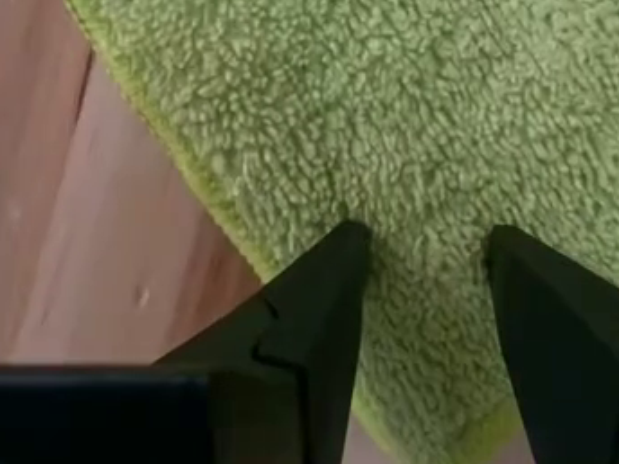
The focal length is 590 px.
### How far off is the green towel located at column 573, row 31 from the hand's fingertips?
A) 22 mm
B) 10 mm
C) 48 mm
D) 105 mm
C

